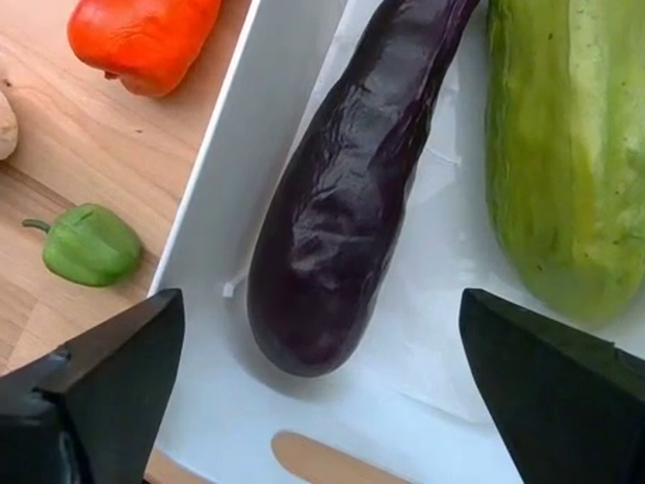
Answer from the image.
For the purple eggplant and the small green pepper, the object closer to the fingertips of the gripper is the purple eggplant.
Between the white tray at pixel column 259, row 118 and the green cucumber, the object the gripper's fingertips would have to travel a shorter distance to reach is the white tray.
